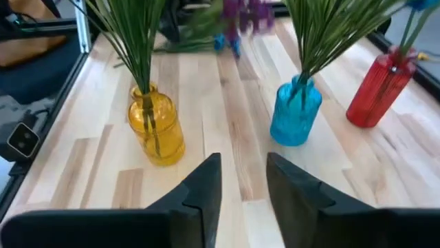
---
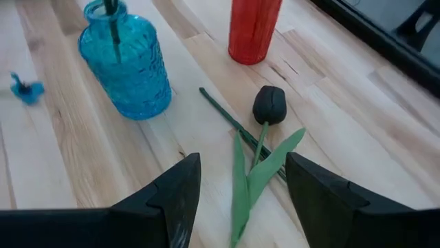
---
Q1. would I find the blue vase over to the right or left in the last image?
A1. left

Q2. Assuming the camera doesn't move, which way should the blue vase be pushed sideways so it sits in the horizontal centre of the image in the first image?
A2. left

